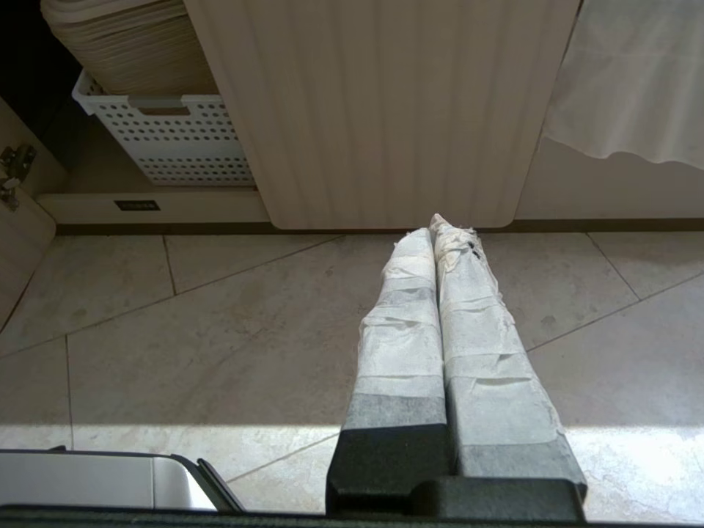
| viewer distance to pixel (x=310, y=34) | 52.2 cm |
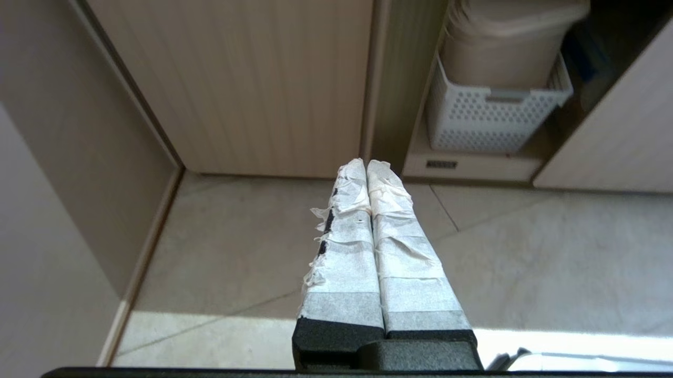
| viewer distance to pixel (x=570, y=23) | 61.4 cm |
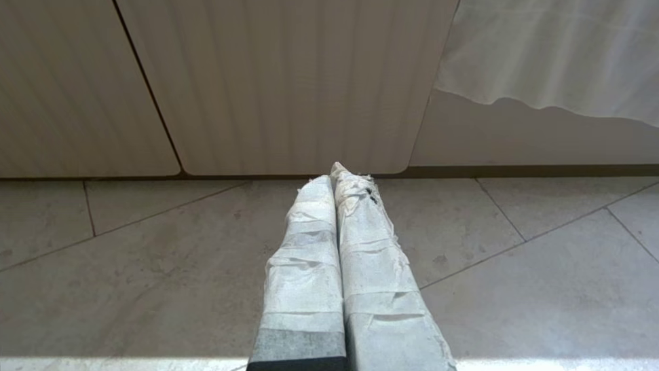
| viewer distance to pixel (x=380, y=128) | 72.8 cm |
